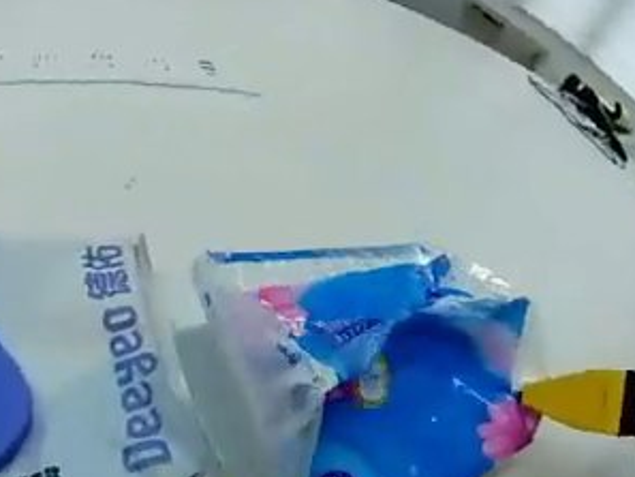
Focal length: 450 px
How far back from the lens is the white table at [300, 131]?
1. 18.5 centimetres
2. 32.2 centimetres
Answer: 2. 32.2 centimetres
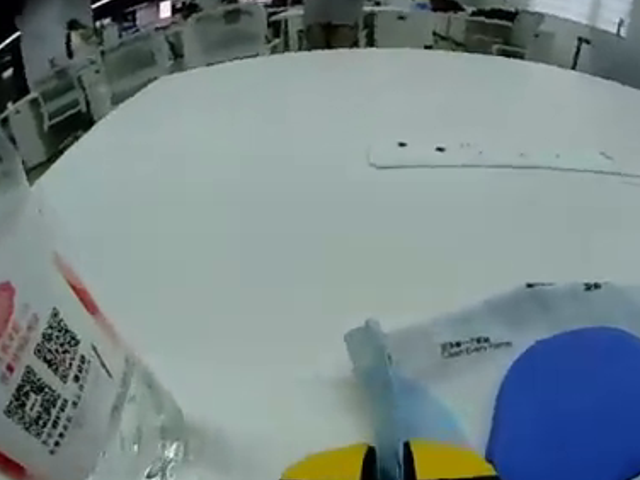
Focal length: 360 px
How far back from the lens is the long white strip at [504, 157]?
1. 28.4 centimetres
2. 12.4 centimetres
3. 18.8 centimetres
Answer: 1. 28.4 centimetres
